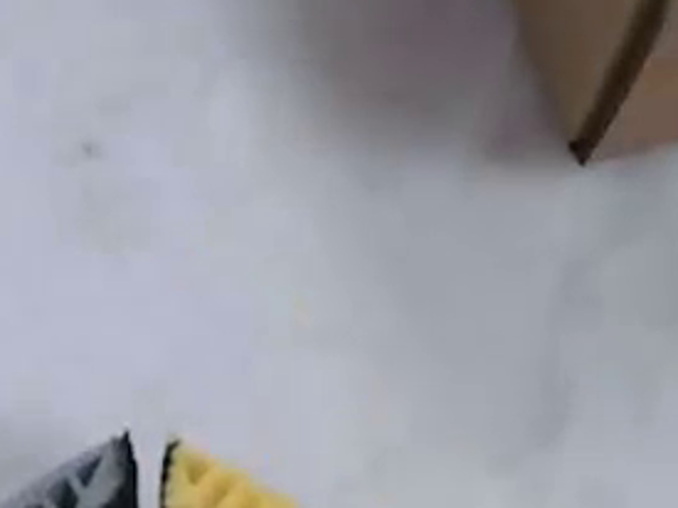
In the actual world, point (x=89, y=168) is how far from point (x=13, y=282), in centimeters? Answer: 1.8 centimeters
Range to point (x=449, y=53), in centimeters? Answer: 14.8 centimeters
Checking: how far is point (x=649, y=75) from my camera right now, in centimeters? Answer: 12.1 centimeters
